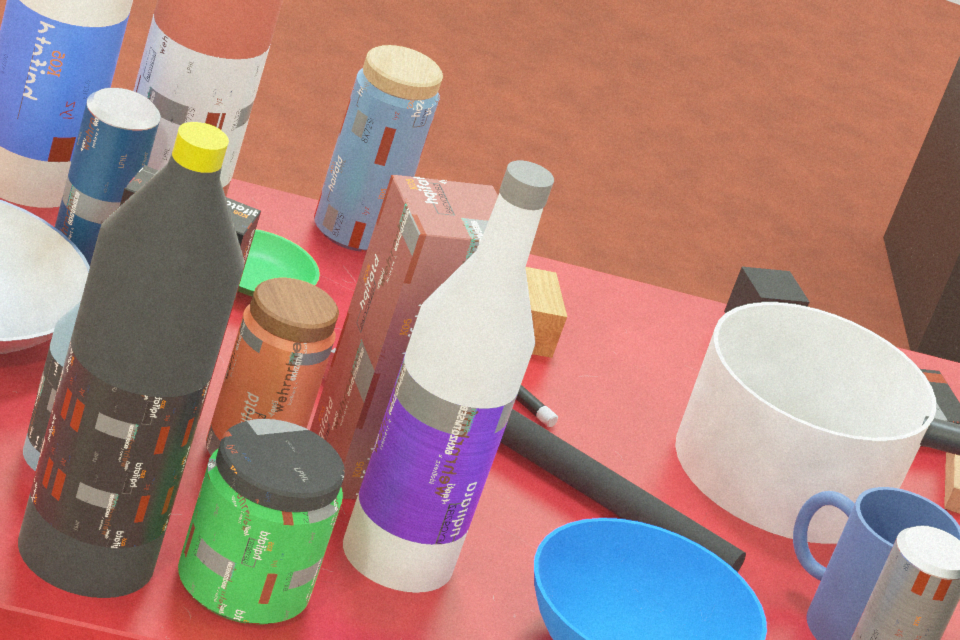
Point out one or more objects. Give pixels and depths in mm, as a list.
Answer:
- jar [377, 141]: 2254 mm

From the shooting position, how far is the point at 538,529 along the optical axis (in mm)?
2065

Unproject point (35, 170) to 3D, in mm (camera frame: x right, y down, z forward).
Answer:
(-327, -110, 2209)

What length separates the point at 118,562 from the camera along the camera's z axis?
72.84 inches

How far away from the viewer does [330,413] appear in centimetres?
204.2

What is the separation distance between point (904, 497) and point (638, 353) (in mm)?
315

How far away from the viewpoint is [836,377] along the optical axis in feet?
7.418

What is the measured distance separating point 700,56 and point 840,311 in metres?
0.741

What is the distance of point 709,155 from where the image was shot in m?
4.592

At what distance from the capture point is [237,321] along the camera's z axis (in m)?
2.176

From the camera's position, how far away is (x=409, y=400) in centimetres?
189.9

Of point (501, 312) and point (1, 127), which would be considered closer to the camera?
point (501, 312)

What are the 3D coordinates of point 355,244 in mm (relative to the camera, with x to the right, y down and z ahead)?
(-95, -58, 2299)

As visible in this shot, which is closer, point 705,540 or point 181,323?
point 181,323

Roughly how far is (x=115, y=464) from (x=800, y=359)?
65.0 cm

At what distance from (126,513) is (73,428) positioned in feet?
0.210

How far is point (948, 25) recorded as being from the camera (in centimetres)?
530.0
